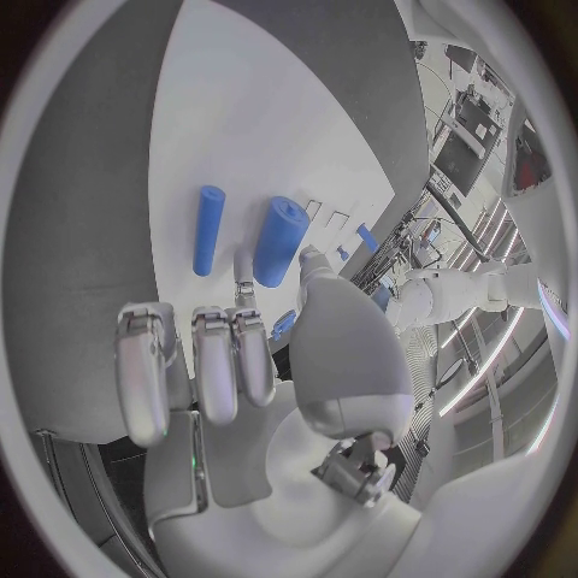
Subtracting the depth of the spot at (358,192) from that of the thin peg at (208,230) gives -98 millimetres.
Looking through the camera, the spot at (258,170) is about 98 millimetres away.
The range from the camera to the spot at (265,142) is 87 millimetres.
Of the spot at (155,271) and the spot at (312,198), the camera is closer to the spot at (155,271).
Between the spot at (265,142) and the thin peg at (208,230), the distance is 57 millimetres.
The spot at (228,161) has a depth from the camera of 82 millimetres.
